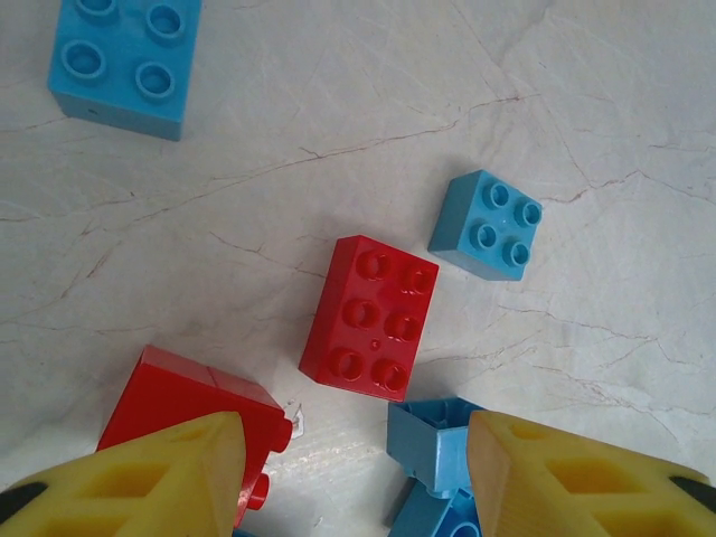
Point (510, 356) is how far from the camera?
(A) 10.4 centimetres (B) 18.6 centimetres
B

Point (524, 310) — depth?
(A) 10.0 centimetres (B) 67.0 centimetres (C) 18.9 centimetres (D) 35.6 centimetres
C

Give me the range from the camera to point (154, 317).
(A) 27.8 centimetres (B) 13.2 centimetres
B

Q: distance between point (524, 310) and point (226, 79)?
(A) 66.2 centimetres (B) 31.2 centimetres (C) 6.9 centimetres (D) 14.7 centimetres
D

Along the viewing direction, how far away is point (191, 25)?
(A) 3.9 centimetres (B) 6.8 centimetres (C) 11.8 centimetres
C

Between point (154, 317) and point (118, 283), what's the distance?
1.4 centimetres

Let me know the depth of point (226, 79).
(A) 14.1 centimetres (B) 62.6 centimetres (C) 6.7 centimetres (D) 29.7 centimetres
A

What's the camera depth reading for point (50, 285)?
(A) 40.9 centimetres (B) 12.2 centimetres (C) 22.3 centimetres (D) 6.6 centimetres
B

